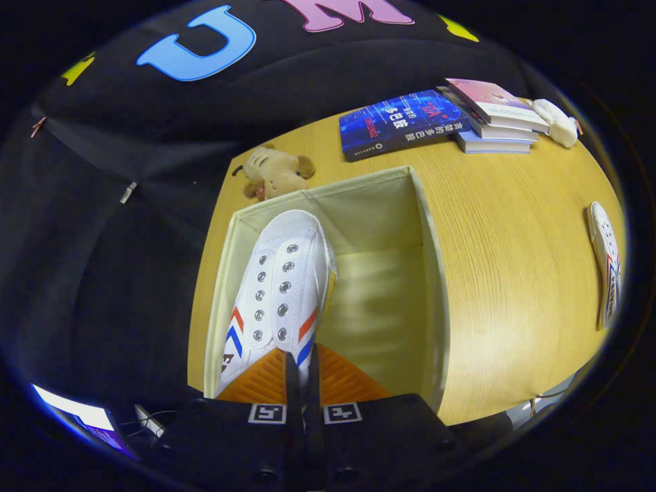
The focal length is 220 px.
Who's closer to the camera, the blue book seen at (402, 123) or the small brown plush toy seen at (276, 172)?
blue book
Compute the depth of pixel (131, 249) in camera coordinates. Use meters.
0.643
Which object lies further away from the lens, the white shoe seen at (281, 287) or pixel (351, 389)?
white shoe seen at (281, 287)
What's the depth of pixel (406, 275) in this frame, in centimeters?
29.4
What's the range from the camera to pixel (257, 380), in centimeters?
8.7
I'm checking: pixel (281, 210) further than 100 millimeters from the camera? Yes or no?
yes
